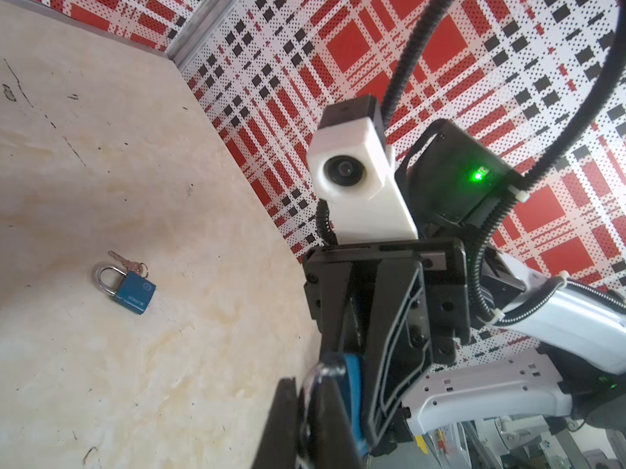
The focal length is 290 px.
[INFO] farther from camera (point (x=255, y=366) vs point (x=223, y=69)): point (x=223, y=69)
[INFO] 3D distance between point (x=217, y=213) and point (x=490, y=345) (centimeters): 67.6
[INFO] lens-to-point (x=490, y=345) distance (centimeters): 69.8
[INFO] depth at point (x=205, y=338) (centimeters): 38.5
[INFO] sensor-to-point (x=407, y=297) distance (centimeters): 14.8
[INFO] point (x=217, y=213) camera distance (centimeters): 52.9
